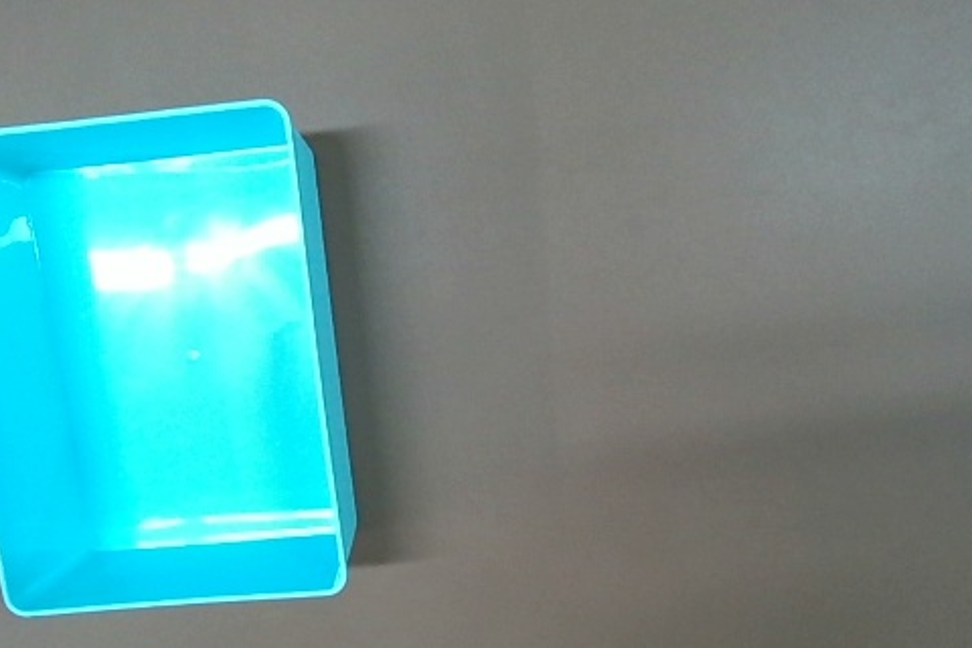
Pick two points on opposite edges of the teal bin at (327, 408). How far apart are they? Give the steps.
Real size: about 32.3 cm
Edge pixels: (109, 118), (167, 607)
Size in pixels = sqrt((167 - 109)^2 + (607 - 118)^2) = 492 px
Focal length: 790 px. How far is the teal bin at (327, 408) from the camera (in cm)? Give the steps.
Distance from the camera = focal length * real size / size in pixels = 790 * 32.3 / 492 = 51.9 cm
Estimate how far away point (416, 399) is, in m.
0.60
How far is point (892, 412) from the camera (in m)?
0.60
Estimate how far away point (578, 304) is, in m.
0.59
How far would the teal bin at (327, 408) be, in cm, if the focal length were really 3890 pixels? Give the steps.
Distance from the camera = focal length * real size / size in pixels = 3890 * 32.3 / 492 = 255.4 cm
